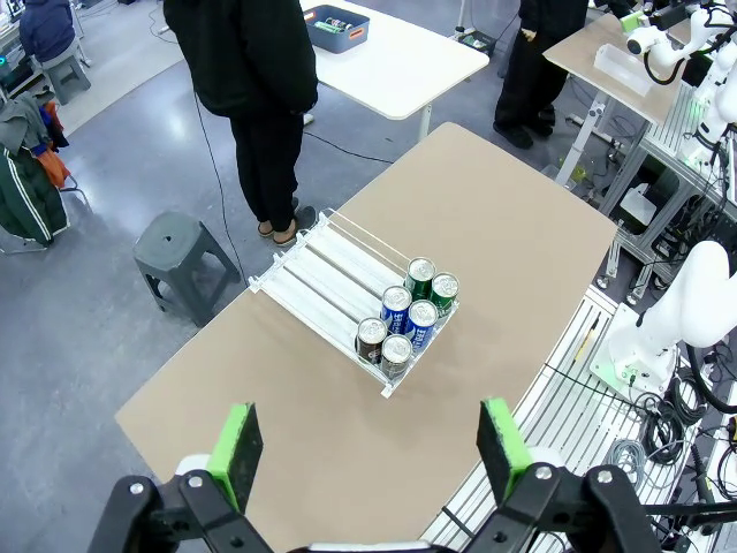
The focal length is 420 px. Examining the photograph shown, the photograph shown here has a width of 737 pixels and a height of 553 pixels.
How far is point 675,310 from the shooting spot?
2.317ft

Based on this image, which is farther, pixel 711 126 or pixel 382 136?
pixel 382 136

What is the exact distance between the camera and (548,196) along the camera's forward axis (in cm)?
104.8

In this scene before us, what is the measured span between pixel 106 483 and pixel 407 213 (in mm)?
1649

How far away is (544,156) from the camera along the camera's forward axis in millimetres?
2422

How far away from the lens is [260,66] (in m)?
1.034

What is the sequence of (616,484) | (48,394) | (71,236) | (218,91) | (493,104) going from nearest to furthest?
(616,484) < (218,91) < (48,394) < (71,236) < (493,104)

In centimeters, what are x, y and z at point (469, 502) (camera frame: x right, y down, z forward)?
(21.0, 47.9, 77.9)

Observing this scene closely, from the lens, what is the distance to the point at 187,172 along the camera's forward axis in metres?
2.250

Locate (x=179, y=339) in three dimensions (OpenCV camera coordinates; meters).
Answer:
(-0.876, 0.277, 1.738)

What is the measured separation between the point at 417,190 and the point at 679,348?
37.37 inches

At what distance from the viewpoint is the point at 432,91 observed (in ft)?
4.155

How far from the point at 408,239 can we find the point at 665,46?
1.293m

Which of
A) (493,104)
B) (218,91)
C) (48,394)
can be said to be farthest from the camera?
(493,104)

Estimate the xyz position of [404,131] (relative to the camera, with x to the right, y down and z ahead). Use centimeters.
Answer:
(20.7, -89.9, 242.9)

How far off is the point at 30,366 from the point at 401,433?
2.013 metres

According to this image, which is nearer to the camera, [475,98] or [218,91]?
[218,91]

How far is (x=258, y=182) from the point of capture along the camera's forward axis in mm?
1685

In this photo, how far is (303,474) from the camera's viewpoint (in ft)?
2.273

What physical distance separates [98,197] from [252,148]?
139.3cm

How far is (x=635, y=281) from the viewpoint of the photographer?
1941 mm

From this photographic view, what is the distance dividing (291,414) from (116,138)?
264.9cm

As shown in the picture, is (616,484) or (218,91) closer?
(616,484)
